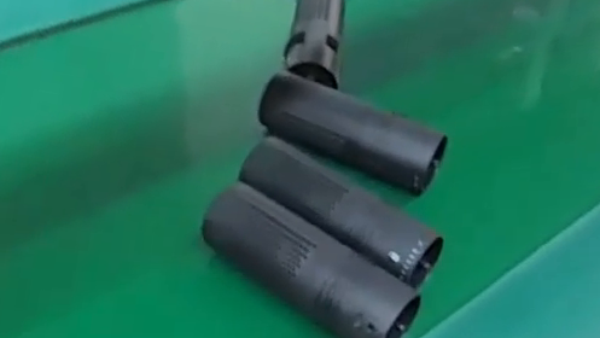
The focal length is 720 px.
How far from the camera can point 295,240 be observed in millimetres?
516

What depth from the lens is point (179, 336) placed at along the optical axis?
1.948ft

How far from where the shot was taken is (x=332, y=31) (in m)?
0.745

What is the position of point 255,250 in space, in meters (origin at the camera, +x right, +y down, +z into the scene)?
(-0.031, 0.058, 0.523)

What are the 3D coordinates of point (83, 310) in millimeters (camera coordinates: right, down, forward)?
(-172, 114, 597)

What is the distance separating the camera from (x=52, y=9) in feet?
2.821

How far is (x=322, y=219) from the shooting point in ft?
1.798

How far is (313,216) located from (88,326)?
204 millimetres

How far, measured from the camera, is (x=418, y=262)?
1.754ft

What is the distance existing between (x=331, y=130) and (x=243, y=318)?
173mm

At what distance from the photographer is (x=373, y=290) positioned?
19.09 inches

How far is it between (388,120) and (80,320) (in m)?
0.298

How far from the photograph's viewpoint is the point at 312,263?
50.4 cm

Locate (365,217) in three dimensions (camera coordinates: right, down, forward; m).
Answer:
(0.049, 0.036, 0.532)

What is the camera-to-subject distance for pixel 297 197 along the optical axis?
1.865 feet
